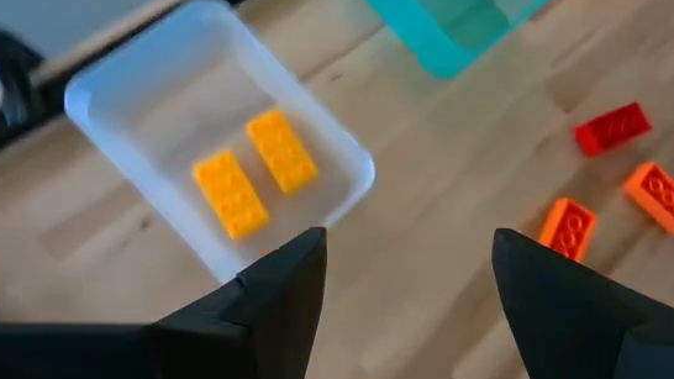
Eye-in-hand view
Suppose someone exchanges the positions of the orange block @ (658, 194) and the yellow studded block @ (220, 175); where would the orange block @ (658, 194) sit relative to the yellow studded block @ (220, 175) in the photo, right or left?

left

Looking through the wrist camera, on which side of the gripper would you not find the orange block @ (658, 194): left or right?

left

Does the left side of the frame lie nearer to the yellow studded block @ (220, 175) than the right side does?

yes

